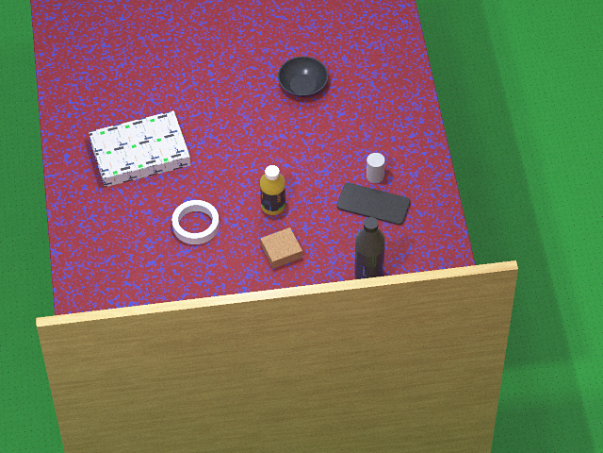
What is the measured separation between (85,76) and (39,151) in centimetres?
68.0

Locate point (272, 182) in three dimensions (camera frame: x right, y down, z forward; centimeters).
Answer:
(-6.2, -9.4, 421.5)

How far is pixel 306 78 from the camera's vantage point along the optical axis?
451.1cm

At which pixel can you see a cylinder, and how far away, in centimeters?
(375, 167), 429.5 centimeters

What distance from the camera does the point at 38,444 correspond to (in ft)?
15.283

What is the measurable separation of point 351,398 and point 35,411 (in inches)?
38.20

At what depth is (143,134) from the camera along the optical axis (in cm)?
438.4

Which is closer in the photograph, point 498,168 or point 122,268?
point 122,268

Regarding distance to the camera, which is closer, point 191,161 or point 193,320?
point 193,320

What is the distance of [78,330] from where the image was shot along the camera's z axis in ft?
12.268

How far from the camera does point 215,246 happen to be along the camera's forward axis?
4250mm

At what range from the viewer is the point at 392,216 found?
4.282 m

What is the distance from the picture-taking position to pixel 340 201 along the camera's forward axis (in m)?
4.306

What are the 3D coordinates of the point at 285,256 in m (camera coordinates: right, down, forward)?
(-0.033, 0.064, 4.200)

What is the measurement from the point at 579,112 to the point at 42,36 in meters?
1.495

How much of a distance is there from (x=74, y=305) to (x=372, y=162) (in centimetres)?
72.1

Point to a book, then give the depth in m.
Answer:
(139,148), 4.361 m

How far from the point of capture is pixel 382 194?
431.5 cm

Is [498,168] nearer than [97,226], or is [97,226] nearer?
[97,226]
